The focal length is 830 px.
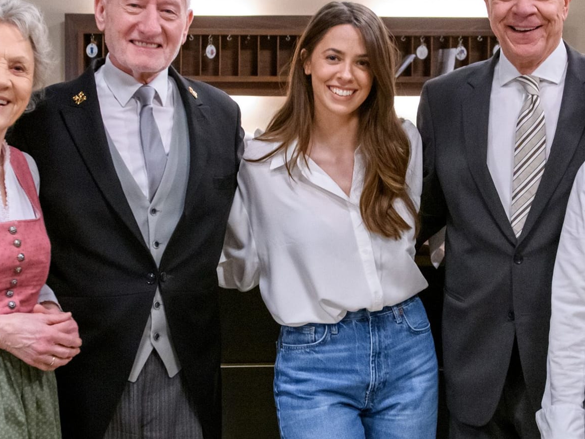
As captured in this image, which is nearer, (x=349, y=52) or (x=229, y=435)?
(x=349, y=52)

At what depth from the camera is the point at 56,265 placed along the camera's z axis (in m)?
1.83

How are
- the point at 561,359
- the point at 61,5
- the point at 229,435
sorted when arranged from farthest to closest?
the point at 61,5 > the point at 229,435 > the point at 561,359

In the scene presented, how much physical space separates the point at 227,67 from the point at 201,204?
296 cm

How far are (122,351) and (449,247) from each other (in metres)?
0.77

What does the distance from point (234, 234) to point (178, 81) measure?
0.39 m

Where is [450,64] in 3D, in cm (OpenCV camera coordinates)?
(88, -87, 457)

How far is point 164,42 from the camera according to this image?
1.95 metres

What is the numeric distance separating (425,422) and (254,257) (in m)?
0.55

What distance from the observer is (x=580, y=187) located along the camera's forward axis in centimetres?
169

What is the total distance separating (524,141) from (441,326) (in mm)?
495

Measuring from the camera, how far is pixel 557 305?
1.67 meters

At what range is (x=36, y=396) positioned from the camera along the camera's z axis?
169 cm

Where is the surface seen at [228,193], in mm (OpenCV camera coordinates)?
(-147, -60, 1923)

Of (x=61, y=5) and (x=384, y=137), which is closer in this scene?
(x=384, y=137)

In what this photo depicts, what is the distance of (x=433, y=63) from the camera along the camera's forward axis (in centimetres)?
462

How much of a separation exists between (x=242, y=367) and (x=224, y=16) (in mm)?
2814

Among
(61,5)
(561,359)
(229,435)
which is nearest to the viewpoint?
(561,359)

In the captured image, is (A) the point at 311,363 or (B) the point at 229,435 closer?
(A) the point at 311,363

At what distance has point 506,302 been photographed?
1.81 meters

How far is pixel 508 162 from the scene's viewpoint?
6.18 feet

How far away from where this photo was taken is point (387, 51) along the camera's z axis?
1.91 metres

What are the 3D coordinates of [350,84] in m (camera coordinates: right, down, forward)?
(0.13, -0.30, 1.87)
